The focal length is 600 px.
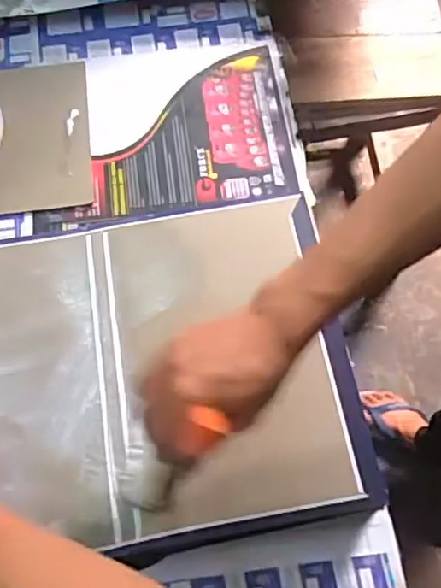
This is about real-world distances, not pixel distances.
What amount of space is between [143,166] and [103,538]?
39.6 cm

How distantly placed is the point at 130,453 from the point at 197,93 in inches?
17.08

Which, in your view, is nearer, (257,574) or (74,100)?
(257,574)

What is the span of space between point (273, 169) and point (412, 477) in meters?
0.731

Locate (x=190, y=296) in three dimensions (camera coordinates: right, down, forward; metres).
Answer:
(-0.031, -0.001, 0.586)

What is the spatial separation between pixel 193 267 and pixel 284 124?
24.0 centimetres

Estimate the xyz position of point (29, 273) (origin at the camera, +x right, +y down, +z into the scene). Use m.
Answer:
(-0.189, -0.023, 0.580)

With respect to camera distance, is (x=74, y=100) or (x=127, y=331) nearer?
(x=127, y=331)

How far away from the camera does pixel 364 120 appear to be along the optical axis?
3.039ft

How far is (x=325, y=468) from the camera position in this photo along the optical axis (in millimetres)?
540

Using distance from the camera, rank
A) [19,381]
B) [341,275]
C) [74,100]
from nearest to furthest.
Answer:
[341,275], [19,381], [74,100]

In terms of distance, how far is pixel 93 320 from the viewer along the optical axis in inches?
22.41

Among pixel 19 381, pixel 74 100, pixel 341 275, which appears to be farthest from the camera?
pixel 74 100

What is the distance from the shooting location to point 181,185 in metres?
0.692

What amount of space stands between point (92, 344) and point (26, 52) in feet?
1.394

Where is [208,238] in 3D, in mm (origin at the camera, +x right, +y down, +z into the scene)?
(-13, -59, 610)

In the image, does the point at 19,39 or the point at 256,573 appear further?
the point at 19,39

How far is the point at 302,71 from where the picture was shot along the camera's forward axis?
91.4cm

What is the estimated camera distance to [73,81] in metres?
0.719

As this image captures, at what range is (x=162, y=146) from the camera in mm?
703

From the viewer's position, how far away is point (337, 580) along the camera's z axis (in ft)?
1.894

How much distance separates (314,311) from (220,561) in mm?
285

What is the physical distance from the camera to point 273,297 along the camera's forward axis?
431mm
